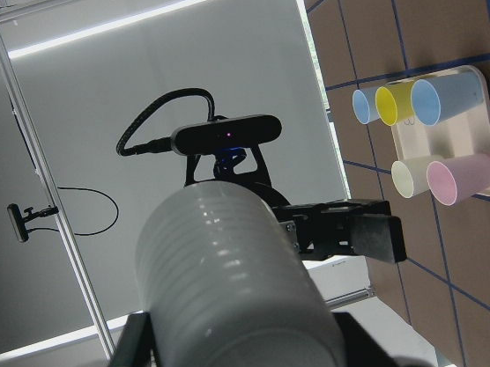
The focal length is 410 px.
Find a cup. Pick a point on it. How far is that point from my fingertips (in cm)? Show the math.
Where the fingertips would meet: pixel (239, 329), depth ≈ 16.0 cm
Cup: pixel (456, 178), depth ≈ 64.4 cm
Ahead = object depth - fingertip depth = 64.4 - 16.0 = 48.4 cm
Right of the fingertips ≈ 37.6 cm
Down from the fingertips ≈ -6.4 cm
Straight-line distance = √(ahead² + right² + down²) = √(48.4² + 37.6² + (-6.4)²) = 61.6 cm
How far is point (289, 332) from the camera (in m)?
0.114
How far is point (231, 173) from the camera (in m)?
0.324
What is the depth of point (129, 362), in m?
0.118
